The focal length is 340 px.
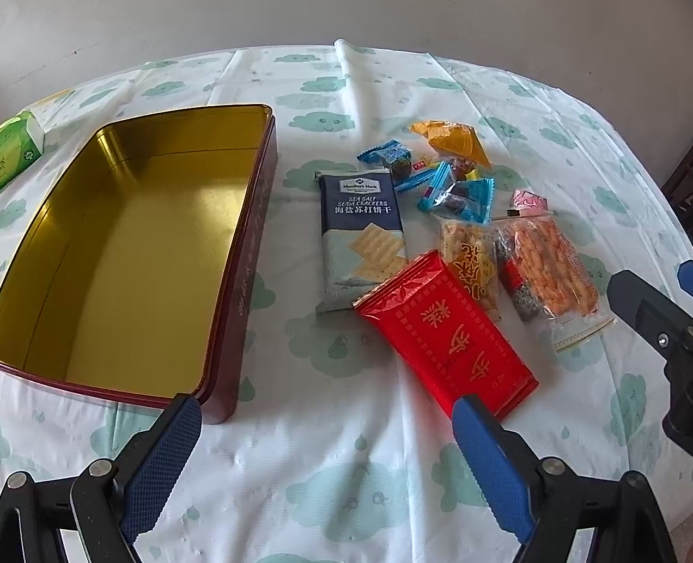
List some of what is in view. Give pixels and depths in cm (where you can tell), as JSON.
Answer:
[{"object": "green tissue pack", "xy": [3, 158]}, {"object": "open tin box", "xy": [128, 262], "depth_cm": 21.1}, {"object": "snacks", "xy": [444, 218]}]

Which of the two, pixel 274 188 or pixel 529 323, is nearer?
pixel 529 323

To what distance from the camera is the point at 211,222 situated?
0.774 feet

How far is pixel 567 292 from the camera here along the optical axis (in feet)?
0.57

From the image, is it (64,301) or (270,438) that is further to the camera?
(64,301)

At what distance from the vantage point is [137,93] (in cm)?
36.5

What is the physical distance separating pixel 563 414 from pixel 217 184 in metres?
0.31

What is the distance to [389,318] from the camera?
18.0cm

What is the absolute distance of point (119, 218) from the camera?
0.23 meters

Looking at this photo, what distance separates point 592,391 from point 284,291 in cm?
23.1

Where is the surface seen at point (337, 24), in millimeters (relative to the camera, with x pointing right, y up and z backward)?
(-15, 882, -900)

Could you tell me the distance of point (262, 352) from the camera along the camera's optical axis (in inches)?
7.32

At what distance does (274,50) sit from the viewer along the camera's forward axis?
1.480 feet

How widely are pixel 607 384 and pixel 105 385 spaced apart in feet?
1.15

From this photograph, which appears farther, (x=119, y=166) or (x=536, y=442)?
(x=119, y=166)

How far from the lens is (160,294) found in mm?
199

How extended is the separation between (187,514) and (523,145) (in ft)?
1.53

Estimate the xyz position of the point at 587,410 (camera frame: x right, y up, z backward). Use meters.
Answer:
(0.171, -0.086, -0.178)
